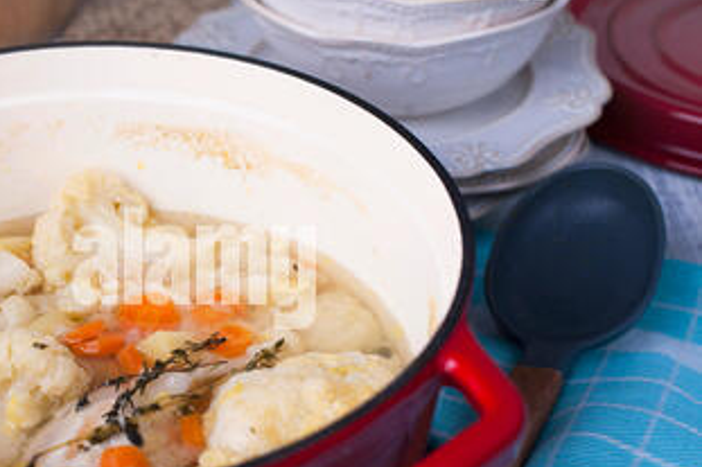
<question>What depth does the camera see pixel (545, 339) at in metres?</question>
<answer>0.690 metres</answer>
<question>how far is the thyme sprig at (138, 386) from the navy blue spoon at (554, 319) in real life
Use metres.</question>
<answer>0.183 metres</answer>
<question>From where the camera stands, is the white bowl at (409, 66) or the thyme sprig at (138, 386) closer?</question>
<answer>The thyme sprig</answer>
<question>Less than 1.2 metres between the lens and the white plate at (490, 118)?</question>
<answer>Yes</answer>
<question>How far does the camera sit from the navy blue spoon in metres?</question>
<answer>0.696 metres</answer>
